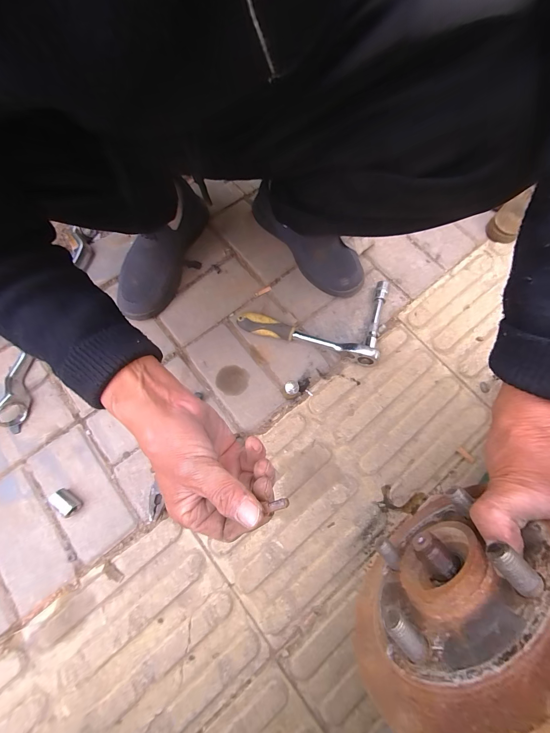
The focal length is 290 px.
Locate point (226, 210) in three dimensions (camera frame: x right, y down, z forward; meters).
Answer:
(-0.102, -0.332, 0.611)

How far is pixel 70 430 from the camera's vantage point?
478mm

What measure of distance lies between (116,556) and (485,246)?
88.2 cm

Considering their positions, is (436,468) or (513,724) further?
(436,468)

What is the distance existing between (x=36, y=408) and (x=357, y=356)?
556mm

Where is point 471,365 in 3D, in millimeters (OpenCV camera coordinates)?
(363, -2, 531)

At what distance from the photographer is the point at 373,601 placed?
0.221m

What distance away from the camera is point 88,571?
423mm

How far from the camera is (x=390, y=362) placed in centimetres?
52.4

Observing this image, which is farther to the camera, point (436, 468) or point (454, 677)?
point (436, 468)

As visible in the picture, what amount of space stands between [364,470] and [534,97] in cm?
44.5

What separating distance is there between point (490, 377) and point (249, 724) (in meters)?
0.641

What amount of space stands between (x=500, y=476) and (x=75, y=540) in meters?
0.548

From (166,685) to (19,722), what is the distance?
0.623ft

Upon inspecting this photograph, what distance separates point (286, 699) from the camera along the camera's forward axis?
38.7 centimetres

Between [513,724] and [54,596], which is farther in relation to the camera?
[54,596]

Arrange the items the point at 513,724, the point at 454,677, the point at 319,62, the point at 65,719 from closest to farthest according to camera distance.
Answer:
the point at 513,724 < the point at 454,677 < the point at 319,62 < the point at 65,719

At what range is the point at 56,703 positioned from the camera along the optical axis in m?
0.379

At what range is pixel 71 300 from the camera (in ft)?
0.880

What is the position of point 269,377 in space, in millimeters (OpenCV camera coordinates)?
(-10, 19, 514)

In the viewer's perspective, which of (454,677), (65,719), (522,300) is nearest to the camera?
(454,677)

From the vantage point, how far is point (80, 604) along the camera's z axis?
0.410 metres

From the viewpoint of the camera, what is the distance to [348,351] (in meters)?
0.487
